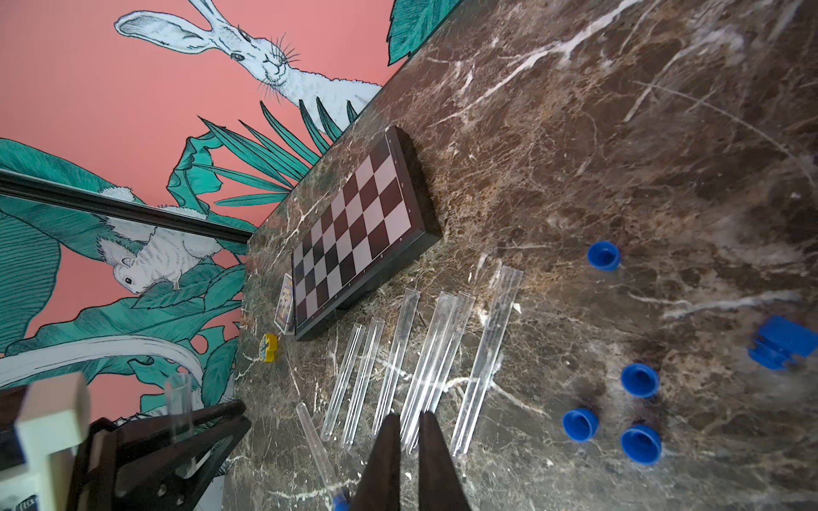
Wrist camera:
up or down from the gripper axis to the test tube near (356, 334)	down
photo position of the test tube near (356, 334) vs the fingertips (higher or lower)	higher
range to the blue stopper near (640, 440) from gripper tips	14.1 centimeters
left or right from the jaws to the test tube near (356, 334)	left
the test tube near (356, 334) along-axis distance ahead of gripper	22.2 centimeters
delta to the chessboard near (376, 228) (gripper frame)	left 3.5 centimeters, down 2.4 centimeters, forward 24.3 centimeters
